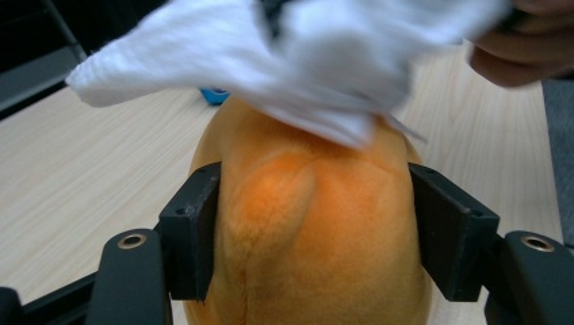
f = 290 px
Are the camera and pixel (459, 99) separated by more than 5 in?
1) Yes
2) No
1)
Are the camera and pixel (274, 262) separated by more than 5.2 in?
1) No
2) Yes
1)
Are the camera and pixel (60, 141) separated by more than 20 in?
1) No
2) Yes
1)
